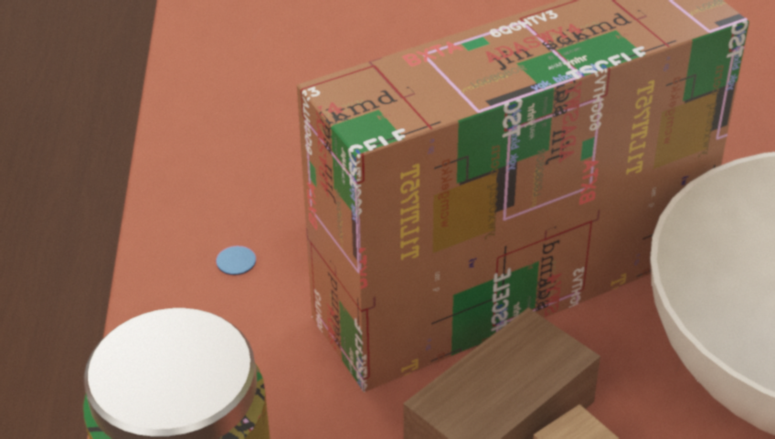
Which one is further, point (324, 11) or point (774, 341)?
point (324, 11)

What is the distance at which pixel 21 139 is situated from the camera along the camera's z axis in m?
2.364

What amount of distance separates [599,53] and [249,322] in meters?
0.243

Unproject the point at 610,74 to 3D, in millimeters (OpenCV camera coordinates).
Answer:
(108, -70, 674)

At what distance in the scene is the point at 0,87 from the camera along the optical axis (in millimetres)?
2474

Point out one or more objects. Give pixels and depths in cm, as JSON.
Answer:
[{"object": "box", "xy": [504, 170], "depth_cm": 67.9}]

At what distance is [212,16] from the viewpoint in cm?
99.3

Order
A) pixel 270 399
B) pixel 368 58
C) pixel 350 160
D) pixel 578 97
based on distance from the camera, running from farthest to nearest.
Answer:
pixel 368 58, pixel 270 399, pixel 578 97, pixel 350 160

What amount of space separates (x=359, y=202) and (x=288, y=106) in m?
0.284

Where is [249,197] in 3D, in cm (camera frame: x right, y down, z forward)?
(-8.3, -1.4, 84.8)

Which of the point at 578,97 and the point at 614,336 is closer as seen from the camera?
the point at 578,97

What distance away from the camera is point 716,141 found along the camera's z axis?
74.8 cm

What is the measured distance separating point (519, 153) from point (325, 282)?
0.126 metres

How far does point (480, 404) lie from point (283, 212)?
0.213 m

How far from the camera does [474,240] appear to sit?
700 mm

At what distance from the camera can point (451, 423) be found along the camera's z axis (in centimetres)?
67.0

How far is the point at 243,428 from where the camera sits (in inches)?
22.95

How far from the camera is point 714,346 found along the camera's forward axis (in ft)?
2.432
